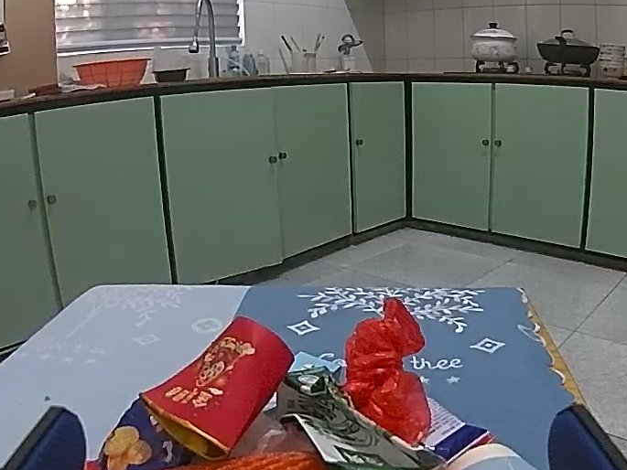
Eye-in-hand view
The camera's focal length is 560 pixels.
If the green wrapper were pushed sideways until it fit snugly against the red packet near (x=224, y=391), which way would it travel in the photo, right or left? left
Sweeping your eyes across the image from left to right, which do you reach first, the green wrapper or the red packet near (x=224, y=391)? the red packet
